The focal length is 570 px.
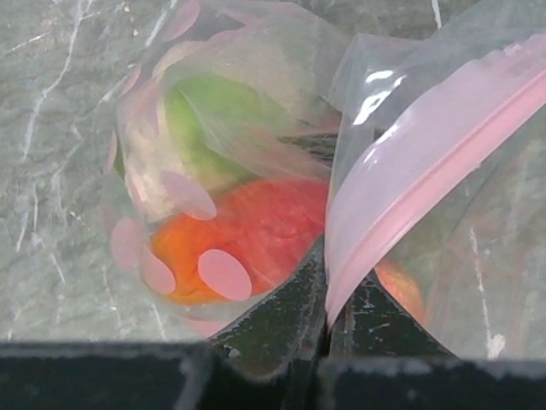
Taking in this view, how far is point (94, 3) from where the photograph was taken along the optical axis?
375 mm

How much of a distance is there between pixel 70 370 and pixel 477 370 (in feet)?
0.08

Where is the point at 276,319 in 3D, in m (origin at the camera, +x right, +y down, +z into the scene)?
(0.001, 0.018, 0.092)

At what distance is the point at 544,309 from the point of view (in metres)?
0.38

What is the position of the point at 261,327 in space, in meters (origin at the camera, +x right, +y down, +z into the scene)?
(-0.001, 0.018, 0.089)

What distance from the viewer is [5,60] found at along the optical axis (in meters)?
0.38

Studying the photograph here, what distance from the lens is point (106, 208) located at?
378 millimetres

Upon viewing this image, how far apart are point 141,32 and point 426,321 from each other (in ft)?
0.88

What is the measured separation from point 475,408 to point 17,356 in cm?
2.7

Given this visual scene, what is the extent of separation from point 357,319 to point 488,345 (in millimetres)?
334

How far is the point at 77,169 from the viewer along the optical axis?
1.247 ft

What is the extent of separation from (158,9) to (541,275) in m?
0.31

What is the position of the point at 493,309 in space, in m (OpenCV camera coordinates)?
(0.154, 0.073, 0.384)

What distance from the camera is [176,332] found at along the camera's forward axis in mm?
385

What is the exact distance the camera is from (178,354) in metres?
0.04

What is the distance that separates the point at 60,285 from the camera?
0.38 meters

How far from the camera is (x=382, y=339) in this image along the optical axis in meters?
0.08
